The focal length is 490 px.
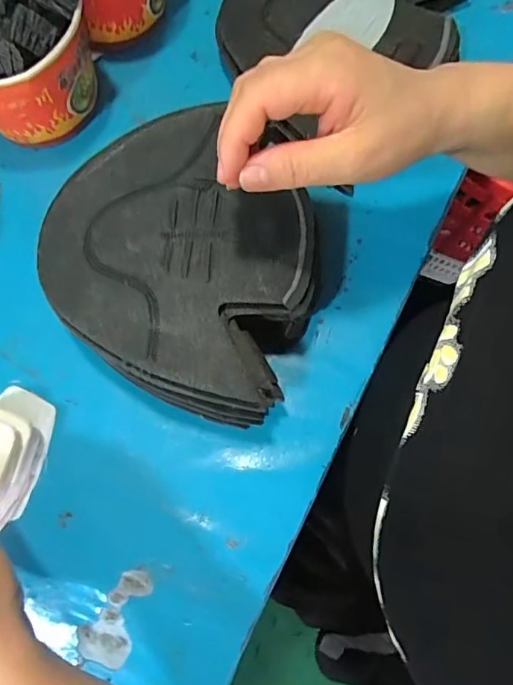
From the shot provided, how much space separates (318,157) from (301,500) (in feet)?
0.73

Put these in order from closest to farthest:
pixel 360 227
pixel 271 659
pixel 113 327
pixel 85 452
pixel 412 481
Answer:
pixel 412 481
pixel 113 327
pixel 85 452
pixel 360 227
pixel 271 659

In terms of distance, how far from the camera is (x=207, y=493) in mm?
344

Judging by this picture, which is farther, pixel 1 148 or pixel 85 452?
pixel 1 148

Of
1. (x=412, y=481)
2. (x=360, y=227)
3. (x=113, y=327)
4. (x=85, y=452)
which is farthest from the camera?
(x=360, y=227)

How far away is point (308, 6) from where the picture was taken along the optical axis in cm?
41.3

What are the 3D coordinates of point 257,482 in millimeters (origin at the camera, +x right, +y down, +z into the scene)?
(0, 99, 346)

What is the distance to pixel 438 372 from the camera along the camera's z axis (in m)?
0.23

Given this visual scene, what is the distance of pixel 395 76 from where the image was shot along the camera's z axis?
24.4 cm

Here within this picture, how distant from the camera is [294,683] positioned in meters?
1.00

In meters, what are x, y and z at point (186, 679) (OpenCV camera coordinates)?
(-0.045, 0.217, 0.310)

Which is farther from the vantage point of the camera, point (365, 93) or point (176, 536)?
point (176, 536)

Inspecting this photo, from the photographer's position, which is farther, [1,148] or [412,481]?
[1,148]

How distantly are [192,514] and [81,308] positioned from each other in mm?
160

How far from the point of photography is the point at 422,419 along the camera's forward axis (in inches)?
9.00

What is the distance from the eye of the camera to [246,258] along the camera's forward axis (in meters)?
0.32

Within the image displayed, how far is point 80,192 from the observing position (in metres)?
0.33

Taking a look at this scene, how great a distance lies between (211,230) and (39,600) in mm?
274

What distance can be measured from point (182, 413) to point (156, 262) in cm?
10.9

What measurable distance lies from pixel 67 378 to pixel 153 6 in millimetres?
315

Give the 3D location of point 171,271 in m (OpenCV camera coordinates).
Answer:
(-0.055, -0.045, 0.312)

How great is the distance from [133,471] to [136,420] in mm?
36

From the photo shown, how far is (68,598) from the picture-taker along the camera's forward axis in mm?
322
